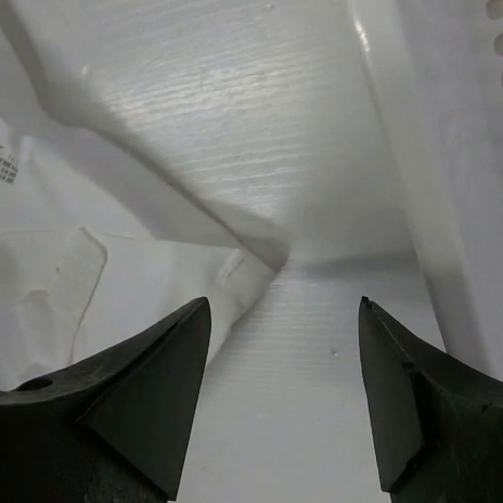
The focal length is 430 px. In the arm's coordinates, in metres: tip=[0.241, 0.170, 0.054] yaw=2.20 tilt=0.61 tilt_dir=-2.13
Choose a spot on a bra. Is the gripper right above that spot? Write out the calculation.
Bra: pixel (52, 249)
Going straight down, the gripper lands at: (313, 268)
Error right in the image ~ -0.115 m
Error up in the image ~ 0.008 m
Image right, in the arm's axes = (cos(yaw), sin(yaw)) = (cos(2.20), sin(2.20)) = (-0.589, 0.808)
Image up, in the arm's axes = (-sin(yaw), cos(yaw)) = (-0.808, -0.589)
Move = error right * image right + error up * image up = -0.115 * (-0.589, 0.808) + 0.008 * (-0.808, -0.589) = (0.061, -0.098) m
New position = tip + move = (0.241, 0.170) + (0.061, -0.098) = (0.302, 0.072) m
Length of the move = sqrt(0.061**2 + (-0.098)**2) = 0.115 m
Lined up (within 0.02 m)? 0.115 >= 0.02, so no
